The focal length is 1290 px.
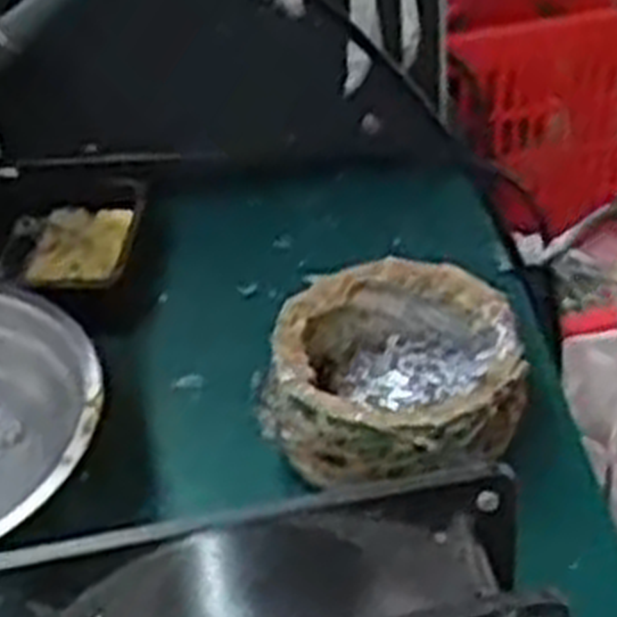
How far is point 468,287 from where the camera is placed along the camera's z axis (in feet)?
1.477

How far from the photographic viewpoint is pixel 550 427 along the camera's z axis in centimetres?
44.8

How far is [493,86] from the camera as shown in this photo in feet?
4.311

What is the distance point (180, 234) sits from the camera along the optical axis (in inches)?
21.36

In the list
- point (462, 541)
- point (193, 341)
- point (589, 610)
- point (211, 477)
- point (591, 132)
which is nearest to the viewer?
point (462, 541)

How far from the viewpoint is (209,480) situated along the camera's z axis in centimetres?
43.8

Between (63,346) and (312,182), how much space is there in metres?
0.165

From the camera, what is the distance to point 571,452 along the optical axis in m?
0.452

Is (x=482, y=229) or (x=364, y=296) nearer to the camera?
(x=364, y=296)

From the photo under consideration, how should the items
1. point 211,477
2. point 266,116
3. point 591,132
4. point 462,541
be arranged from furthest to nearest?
point 591,132 → point 266,116 → point 211,477 → point 462,541

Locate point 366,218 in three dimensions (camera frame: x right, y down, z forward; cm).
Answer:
(2.4, -3.8, 54.3)

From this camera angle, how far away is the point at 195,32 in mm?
526

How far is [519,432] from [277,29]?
0.191 meters

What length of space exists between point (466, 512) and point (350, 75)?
0.957ft

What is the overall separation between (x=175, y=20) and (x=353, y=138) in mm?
93

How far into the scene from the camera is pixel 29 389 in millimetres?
457

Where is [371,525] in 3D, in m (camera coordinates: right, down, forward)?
(0.013, 0.046, 0.273)

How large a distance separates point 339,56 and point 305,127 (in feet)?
0.135

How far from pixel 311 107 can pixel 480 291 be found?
0.139 m

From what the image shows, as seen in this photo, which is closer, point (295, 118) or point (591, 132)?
point (295, 118)

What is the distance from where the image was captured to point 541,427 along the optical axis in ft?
1.457

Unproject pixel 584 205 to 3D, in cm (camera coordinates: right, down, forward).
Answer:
(33.5, -12.5, 155.9)

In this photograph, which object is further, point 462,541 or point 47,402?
point 47,402
